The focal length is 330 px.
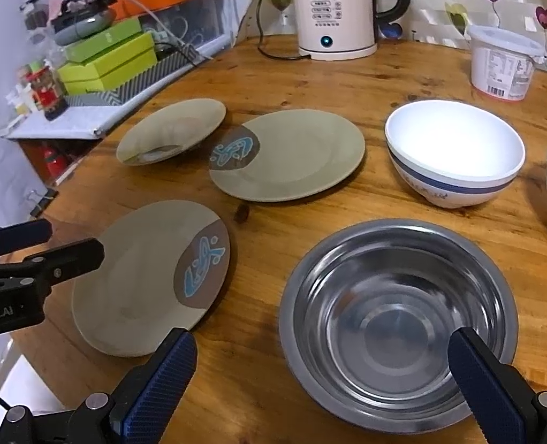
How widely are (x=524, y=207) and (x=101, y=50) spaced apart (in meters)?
0.742

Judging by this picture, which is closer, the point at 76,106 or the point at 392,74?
the point at 392,74

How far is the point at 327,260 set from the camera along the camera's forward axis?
19.2 cm

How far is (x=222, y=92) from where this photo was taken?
484 mm

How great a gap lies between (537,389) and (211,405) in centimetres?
20.3

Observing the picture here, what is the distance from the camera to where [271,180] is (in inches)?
11.57

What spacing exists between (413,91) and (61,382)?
509 mm

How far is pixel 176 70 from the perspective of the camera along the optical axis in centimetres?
65.1

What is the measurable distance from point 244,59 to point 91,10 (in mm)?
370

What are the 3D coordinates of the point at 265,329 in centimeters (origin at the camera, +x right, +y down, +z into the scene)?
(-0.6, 7.0, 20.7)

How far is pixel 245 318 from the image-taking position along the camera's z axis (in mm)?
216

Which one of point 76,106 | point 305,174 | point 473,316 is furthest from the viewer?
point 76,106

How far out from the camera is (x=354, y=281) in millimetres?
201

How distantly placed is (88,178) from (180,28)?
0.503 metres

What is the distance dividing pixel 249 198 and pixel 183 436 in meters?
0.183

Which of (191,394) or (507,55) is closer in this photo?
(191,394)

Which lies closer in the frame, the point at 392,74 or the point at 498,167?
the point at 498,167

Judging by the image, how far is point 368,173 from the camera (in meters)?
0.290

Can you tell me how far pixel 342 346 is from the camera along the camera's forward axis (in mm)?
181

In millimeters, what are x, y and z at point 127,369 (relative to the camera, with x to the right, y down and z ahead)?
(-109, 103, 204)

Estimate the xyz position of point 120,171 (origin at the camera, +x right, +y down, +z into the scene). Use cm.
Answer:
(-19.8, -6.5, 38.7)

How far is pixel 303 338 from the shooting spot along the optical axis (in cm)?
16.2

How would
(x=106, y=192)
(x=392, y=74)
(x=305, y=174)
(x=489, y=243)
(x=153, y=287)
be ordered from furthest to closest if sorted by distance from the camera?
(x=392, y=74) > (x=106, y=192) > (x=305, y=174) > (x=153, y=287) > (x=489, y=243)
